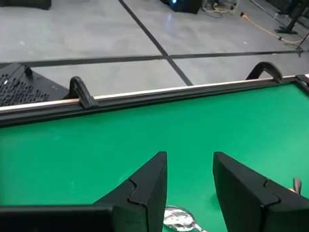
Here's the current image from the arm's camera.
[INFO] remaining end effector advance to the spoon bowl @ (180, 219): 14.4 cm.
